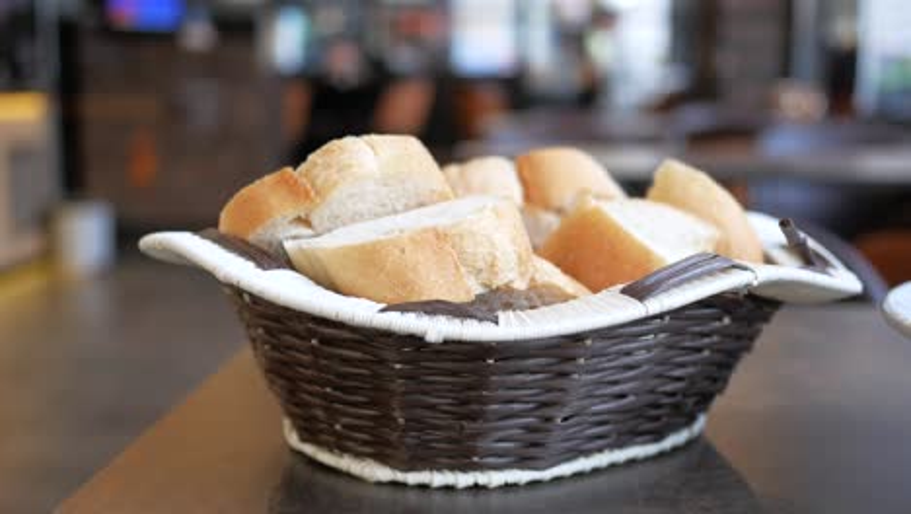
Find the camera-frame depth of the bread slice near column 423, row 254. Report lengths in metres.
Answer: The camera is 0.665 m from the bread slice near column 423, row 254.
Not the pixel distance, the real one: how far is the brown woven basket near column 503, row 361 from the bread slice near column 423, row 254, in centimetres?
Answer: My estimate is 5.0 cm.
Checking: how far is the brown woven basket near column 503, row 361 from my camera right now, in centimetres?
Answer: 65.5 cm.
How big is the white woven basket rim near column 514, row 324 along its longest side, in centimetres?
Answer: It's about 26.0 cm long.
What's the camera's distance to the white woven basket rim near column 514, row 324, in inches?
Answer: 25.2 in.
